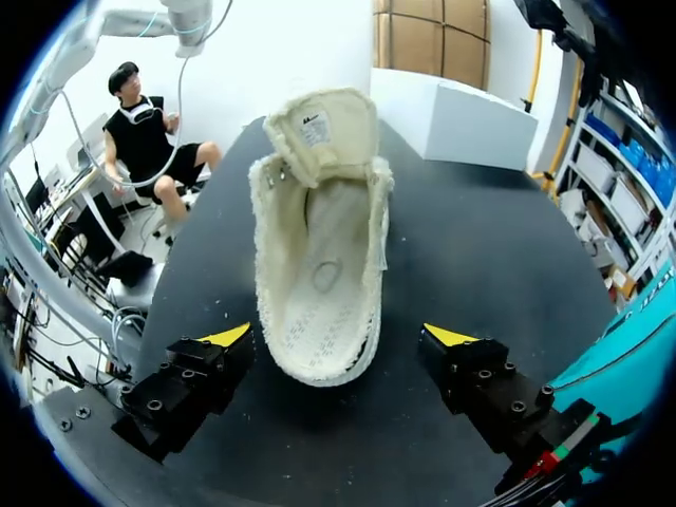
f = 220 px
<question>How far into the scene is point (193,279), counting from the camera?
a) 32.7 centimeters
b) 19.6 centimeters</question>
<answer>b</answer>
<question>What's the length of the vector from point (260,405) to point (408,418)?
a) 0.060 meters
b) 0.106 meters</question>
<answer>b</answer>
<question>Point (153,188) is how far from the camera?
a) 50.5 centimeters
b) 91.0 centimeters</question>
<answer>b</answer>
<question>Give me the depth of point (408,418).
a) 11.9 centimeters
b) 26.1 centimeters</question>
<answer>a</answer>
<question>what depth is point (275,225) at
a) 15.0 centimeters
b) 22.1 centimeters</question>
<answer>a</answer>
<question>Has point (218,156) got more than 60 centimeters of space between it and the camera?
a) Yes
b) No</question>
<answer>a</answer>
